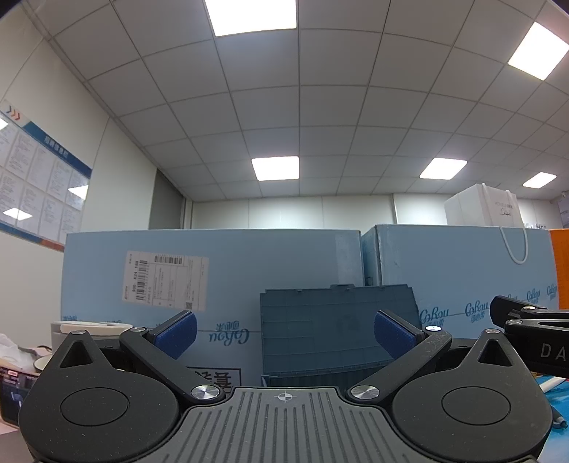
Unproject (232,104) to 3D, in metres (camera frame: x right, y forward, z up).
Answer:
(-0.490, 2.337, 1.196)

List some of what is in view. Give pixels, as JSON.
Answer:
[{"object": "phone", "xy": [12, 392]}]

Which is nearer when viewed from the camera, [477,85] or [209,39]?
[209,39]

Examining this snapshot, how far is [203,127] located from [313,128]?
3.797ft

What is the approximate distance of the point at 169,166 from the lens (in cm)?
338.1

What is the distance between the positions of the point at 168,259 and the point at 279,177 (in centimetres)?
354.9

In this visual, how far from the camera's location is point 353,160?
11.087ft

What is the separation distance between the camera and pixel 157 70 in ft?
5.89

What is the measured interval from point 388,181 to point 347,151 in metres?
1.10

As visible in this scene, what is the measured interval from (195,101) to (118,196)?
49.75 inches

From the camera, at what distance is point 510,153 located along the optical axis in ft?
9.00

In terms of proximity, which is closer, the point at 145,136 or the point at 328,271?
the point at 328,271

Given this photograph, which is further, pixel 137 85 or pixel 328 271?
pixel 137 85

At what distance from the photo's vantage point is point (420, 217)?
414.1cm

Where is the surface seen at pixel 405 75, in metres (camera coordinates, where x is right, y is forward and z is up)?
(1.018, 1.885, 1.347)

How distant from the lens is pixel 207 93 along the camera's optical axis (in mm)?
2150

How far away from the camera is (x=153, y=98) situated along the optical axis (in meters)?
2.11

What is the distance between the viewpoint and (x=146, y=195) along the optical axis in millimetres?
3084
